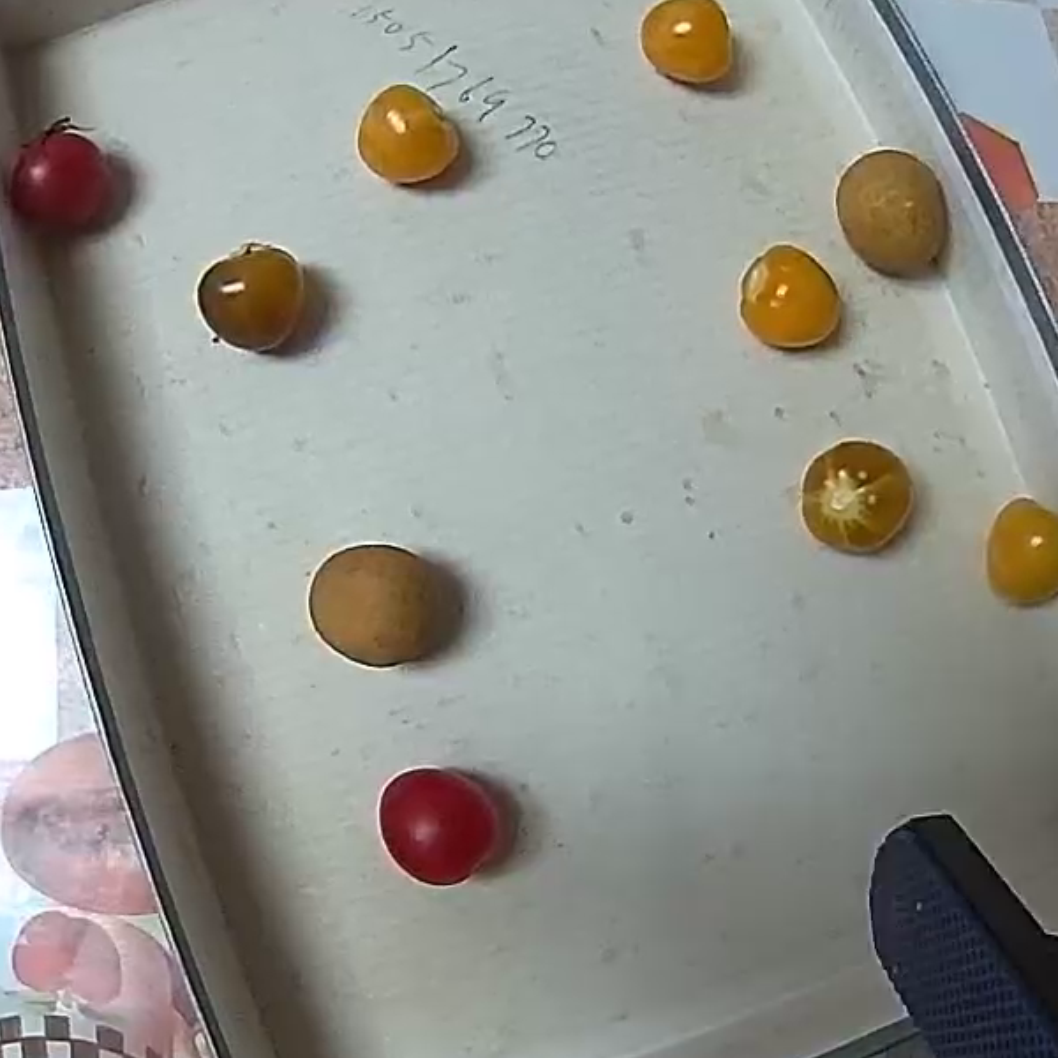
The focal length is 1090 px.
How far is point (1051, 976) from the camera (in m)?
0.076
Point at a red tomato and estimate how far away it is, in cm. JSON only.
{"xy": [439, 820], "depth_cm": 20.2}
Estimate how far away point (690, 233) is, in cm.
23.9
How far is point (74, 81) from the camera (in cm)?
25.4
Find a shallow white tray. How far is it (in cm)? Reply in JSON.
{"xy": [528, 392], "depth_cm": 23.3}
